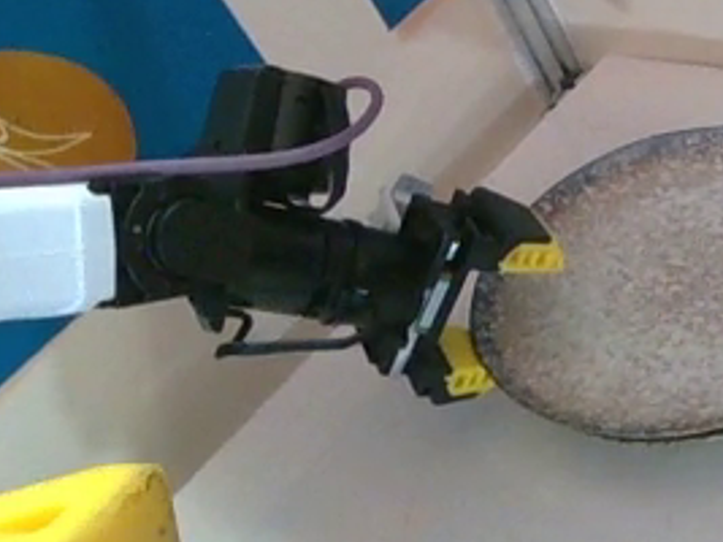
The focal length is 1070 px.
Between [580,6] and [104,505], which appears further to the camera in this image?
[580,6]

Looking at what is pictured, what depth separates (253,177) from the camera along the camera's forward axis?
541mm

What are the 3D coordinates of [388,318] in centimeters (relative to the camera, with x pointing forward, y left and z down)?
(59.8, -1.6, 2.5)

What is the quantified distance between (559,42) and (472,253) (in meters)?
0.45

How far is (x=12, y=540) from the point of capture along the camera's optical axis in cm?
8.2

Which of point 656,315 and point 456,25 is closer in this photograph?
point 656,315

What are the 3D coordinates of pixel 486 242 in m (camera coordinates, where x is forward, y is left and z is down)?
(0.585, -0.069, -0.016)

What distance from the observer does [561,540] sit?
1.962ft

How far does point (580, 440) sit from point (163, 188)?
0.29 m

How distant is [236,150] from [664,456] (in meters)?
0.29

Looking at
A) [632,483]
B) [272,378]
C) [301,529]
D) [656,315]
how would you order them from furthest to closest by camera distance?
[272,378] > [301,529] > [656,315] > [632,483]

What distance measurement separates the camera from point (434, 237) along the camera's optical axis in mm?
599

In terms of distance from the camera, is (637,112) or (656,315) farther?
(637,112)

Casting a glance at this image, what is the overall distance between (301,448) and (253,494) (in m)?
0.04

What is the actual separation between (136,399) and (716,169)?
1.503 ft

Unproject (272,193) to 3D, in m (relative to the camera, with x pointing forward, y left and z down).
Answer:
(0.554, 0.044, -0.040)

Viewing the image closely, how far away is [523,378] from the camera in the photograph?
0.66m

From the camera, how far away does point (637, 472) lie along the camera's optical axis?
602 mm

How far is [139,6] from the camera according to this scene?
2.518 ft

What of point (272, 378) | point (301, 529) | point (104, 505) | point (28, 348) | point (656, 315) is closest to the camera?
point (104, 505)

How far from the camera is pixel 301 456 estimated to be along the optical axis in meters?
0.76

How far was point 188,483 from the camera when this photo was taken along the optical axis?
81.0 cm

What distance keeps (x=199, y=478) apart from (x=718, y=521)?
0.39 metres
